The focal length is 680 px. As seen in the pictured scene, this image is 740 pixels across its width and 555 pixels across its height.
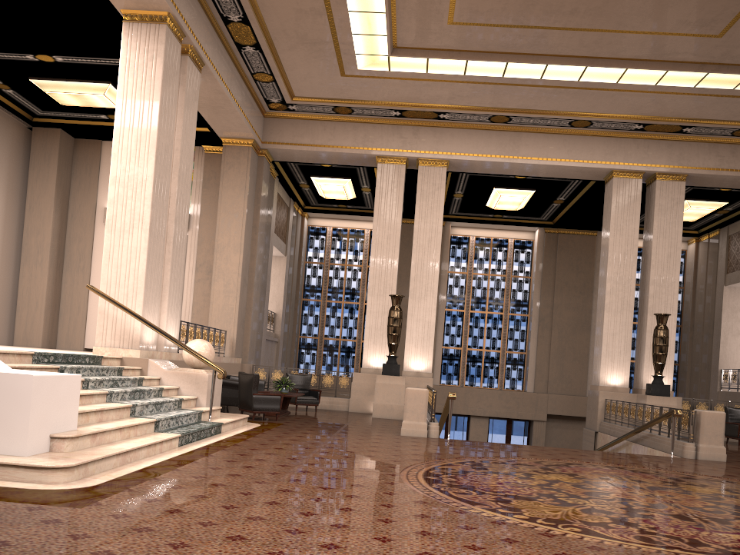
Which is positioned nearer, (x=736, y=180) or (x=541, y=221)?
(x=736, y=180)

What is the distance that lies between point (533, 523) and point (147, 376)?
277 inches

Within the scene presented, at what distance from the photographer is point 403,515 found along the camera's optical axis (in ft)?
16.0

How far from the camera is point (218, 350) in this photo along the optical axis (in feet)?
50.4

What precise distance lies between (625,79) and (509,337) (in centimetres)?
1129

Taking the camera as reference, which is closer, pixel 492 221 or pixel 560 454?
pixel 560 454

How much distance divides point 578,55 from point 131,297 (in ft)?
31.3

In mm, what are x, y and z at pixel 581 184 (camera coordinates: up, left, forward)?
(2498, -5757, 18792)

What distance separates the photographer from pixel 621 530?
496cm

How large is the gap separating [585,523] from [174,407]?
19.7 feet

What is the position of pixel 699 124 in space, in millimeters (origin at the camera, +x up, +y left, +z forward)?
(3482, -7548, 15931)

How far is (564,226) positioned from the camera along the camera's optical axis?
2306 centimetres

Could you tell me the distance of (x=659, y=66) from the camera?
13.7 metres

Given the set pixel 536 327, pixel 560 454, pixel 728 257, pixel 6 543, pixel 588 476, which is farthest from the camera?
pixel 536 327

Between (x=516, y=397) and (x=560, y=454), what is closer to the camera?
(x=560, y=454)

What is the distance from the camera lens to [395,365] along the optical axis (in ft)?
49.4

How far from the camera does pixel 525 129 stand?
1695cm

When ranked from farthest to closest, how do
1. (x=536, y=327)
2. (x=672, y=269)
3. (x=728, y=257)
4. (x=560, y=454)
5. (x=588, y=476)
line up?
(x=536, y=327) → (x=728, y=257) → (x=672, y=269) → (x=560, y=454) → (x=588, y=476)

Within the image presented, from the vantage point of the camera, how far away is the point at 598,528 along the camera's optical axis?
195 inches

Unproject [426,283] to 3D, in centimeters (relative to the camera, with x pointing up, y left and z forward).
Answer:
(-15, -138, 1675)

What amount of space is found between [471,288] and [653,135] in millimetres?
8826

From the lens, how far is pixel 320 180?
20006mm

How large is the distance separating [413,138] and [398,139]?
1.18ft
